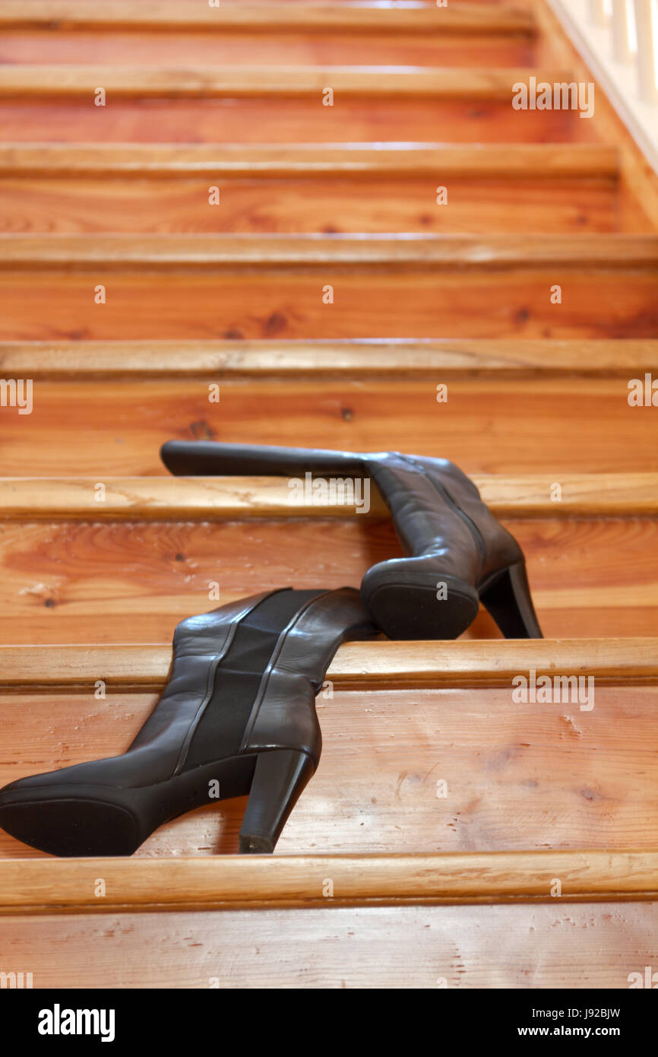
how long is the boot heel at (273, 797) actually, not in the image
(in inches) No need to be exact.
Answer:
3 in
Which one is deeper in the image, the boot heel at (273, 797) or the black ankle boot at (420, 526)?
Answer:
The black ankle boot
